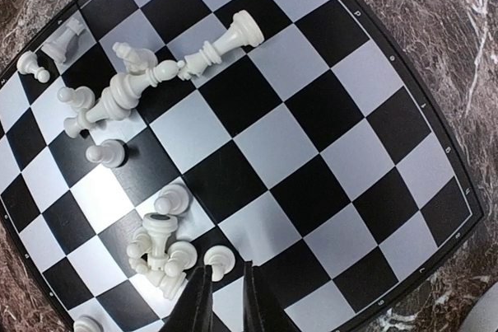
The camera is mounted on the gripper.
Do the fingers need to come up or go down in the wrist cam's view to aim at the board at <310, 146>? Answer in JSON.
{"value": "up"}
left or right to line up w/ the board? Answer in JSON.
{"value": "right"}
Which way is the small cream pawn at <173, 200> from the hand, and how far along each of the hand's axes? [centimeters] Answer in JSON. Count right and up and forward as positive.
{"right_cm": -2.6, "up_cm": 0.2, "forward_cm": 4.3}
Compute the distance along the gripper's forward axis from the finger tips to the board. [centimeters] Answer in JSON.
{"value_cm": 6.0}
